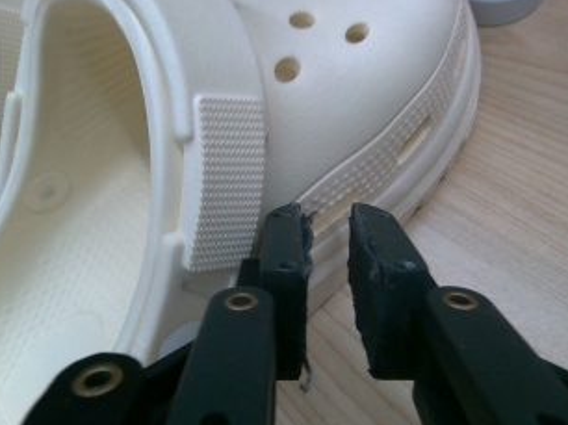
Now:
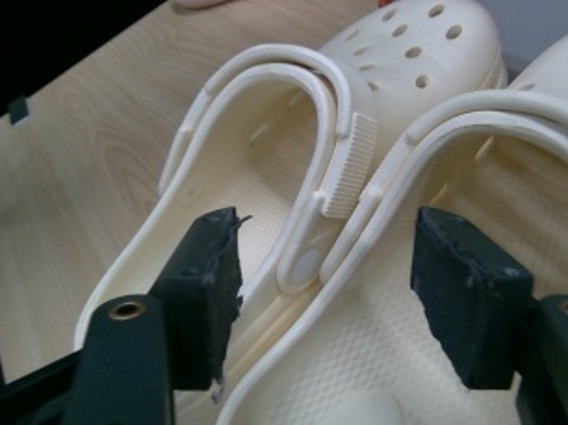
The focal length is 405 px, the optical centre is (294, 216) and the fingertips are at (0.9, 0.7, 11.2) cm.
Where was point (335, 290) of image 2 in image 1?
[5, 210]
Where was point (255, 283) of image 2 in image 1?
out of view
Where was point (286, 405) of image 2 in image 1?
out of view
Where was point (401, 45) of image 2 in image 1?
out of view
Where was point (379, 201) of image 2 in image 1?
[20, 104]
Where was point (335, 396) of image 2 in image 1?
[44, 323]
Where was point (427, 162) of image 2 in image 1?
[40, 49]
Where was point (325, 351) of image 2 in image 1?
[30, 281]
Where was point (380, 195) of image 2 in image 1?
[20, 97]
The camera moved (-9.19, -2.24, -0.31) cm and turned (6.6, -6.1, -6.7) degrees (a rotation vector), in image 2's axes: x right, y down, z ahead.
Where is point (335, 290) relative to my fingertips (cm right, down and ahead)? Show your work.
Match in image 1: (5, 210)
Lens distortion: small
Corrected for the turn = (5, 210) rotated by (-6.6, 6.1, 6.7) degrees = (65, 226)
Disparity in x = 65 - 335 = -270 px
Pixels from centre = 65 - 294 = -229 px
Depth = (focal length * move right - pixels from centre * move ahead) / disparity = (405 * (-9.19) - (-229) * (-0.31)) / (-270) = (-3721.95 - 70.99) / (-270) = -3792.94 / (-270) = 14.0 cm
Right of the camera = (x - centre x) * depth / focal length = (335 - 294) * 14.0 / 405 = 1.4 cm
Down from the camera = (y - centre y) * depth / focal length = (290 - 216) * 14.0 / 405 = 2.6 cm
Offset = (right, down, depth) - fingertips = (1.4, 2.6, 14.0) - (0.9, 0.7, 11.2) = (0.5, 1.9, 2.8) cm
Would closing now pinch that exact spot? no
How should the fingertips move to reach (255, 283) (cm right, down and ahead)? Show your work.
Match in image 1: out of view, so can't triangulate
Estimated depth ≈ 14.8 cm
Right of the camera = (x - centre x) * depth / focal length = (255 - 294) * 14.8 / 405 = -1.4 cm
Down from the camera = (y - centre y) * depth / focal length = (283 - 216) * 14.8 / 405 = 2.4 cm
Offset = (right, down, depth) - fingertips = (-1.4, 2.4, 14.8) - (0.9, 0.7, 11.2) = (-2.3, 1.7, 3.6) cm
Would closing now pinch that exact spot? no
